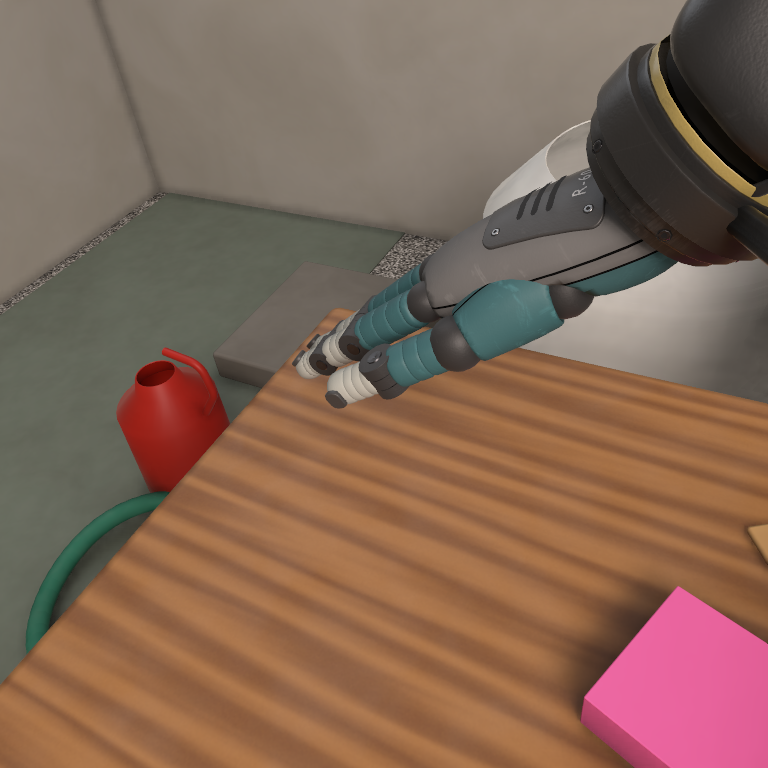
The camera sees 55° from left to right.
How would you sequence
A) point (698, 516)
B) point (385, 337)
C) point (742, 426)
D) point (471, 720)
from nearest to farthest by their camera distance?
1. point (385, 337)
2. point (471, 720)
3. point (698, 516)
4. point (742, 426)

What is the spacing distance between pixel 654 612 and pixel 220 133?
7.408 ft

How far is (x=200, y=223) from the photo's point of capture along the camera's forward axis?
96.32 inches

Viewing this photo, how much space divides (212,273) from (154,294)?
181mm

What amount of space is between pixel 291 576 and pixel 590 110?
1620mm

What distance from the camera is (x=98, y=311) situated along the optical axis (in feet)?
6.936

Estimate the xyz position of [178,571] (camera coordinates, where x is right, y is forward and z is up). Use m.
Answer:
(-0.132, 0.469, -0.120)

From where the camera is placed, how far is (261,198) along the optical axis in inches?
96.61

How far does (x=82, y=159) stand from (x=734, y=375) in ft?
6.769

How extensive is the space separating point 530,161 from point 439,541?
0.951 m

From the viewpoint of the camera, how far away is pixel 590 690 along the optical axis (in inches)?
14.07

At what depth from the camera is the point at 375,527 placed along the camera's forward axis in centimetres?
47.8

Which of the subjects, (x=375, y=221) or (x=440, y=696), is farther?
(x=375, y=221)

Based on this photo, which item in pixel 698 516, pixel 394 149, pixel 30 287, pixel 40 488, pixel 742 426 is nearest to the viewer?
pixel 698 516

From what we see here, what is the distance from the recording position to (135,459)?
1.489m

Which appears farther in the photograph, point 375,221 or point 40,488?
point 375,221

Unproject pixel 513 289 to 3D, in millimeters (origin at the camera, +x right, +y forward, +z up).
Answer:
(40, 224, 29)

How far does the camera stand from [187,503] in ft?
1.676

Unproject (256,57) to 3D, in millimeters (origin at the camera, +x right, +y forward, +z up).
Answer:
(-367, 2106, 940)

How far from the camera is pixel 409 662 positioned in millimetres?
407

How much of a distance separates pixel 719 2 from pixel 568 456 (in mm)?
373

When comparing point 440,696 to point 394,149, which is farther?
point 394,149

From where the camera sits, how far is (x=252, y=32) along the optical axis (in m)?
2.059
